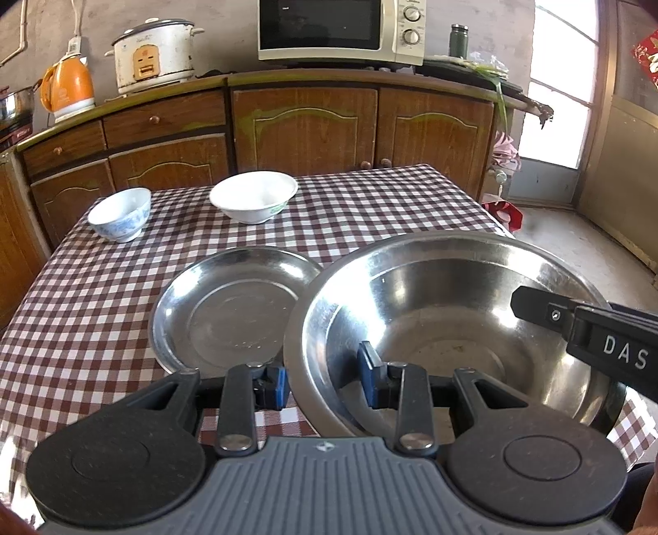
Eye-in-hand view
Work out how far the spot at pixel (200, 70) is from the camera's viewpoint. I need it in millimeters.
Close to 914 millimeters.
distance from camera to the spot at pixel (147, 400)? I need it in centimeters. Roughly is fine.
Depth: 7 centimeters.
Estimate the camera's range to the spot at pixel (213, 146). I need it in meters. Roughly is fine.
I'd say 0.72 meters.
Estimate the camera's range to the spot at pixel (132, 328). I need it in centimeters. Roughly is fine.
32 centimeters, roughly.
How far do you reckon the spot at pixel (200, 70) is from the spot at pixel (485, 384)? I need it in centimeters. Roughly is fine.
I get 131 centimeters.
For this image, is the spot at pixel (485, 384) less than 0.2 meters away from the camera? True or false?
true
